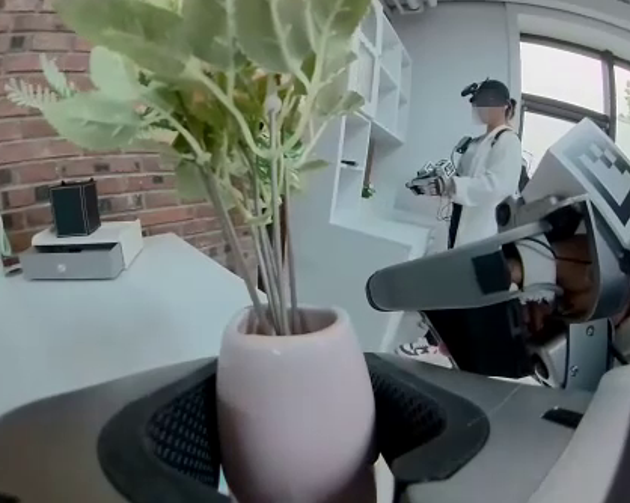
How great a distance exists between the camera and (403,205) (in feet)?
5.90

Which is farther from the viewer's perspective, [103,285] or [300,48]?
[103,285]

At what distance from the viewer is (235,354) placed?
65mm

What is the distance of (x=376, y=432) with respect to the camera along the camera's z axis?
6.8 centimetres

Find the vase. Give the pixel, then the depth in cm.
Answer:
(296, 425), 5.7 cm

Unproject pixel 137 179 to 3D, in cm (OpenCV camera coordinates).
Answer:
(-54.8, -22.6, 57.2)

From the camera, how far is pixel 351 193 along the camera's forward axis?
1183 mm

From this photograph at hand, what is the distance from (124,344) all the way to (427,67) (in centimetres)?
237.6

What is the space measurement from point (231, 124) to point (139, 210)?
763mm

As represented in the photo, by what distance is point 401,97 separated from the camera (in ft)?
4.73

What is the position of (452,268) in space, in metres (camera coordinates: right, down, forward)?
(0.072, 0.009, 0.111)

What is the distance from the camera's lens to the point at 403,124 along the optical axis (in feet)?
5.21

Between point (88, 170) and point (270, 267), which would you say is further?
point (88, 170)

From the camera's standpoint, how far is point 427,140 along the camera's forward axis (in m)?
1.61

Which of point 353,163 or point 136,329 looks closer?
point 136,329

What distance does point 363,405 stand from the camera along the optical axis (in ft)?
0.21

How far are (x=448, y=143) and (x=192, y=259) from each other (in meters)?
1.94

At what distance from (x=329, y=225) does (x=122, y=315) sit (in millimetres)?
833
